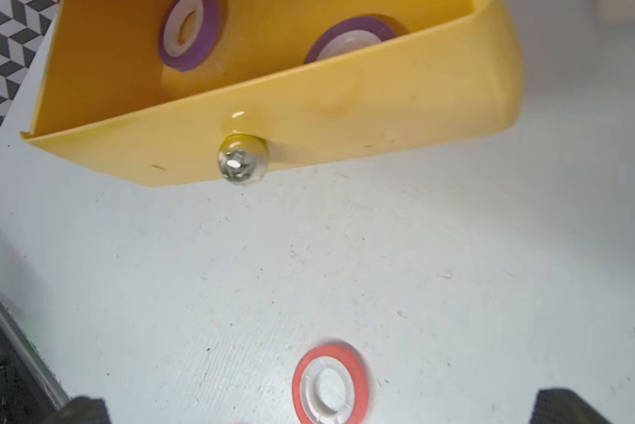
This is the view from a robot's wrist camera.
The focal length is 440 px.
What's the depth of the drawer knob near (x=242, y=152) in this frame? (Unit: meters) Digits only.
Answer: 0.186
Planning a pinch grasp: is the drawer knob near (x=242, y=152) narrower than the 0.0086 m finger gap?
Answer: no
